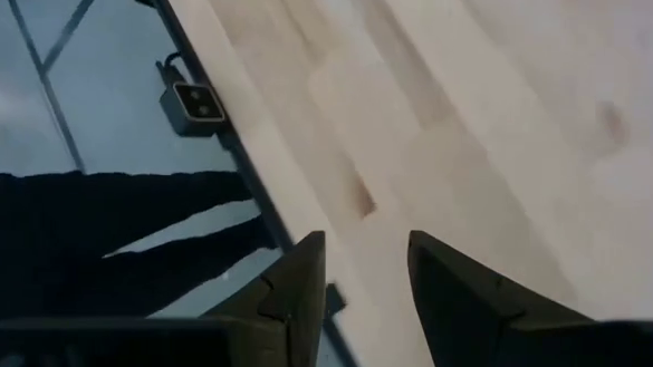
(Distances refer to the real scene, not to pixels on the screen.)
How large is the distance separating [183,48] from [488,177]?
338 mm

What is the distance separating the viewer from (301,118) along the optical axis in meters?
0.332

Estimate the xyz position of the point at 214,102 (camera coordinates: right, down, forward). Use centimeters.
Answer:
(-11.3, -8.2, 36.4)

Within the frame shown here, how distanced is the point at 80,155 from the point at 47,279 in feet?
5.847

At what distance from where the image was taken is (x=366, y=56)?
297 millimetres

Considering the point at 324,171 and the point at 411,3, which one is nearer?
the point at 411,3

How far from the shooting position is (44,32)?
2159mm

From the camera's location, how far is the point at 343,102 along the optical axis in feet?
1.019

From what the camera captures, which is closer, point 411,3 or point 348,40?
point 411,3

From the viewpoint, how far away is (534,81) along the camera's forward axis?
24.2 centimetres

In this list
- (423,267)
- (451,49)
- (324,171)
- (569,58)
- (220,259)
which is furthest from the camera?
(220,259)

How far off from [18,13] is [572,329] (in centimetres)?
318.6

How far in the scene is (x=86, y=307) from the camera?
25.70 inches

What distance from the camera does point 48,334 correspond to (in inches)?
1.40

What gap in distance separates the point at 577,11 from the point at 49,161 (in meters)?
2.769

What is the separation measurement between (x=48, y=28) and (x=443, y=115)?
106.05 inches

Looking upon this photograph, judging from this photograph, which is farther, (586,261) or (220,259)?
(220,259)

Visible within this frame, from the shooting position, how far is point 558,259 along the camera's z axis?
9.68 inches

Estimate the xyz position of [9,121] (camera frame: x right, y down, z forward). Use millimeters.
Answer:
(-2153, -424, 2450)

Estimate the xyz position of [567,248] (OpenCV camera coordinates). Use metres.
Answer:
(0.164, 0.044, 0.243)

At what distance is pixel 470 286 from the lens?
69 mm

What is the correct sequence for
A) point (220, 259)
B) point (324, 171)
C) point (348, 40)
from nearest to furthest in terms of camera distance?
1. point (348, 40)
2. point (324, 171)
3. point (220, 259)

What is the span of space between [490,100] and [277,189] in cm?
20.2
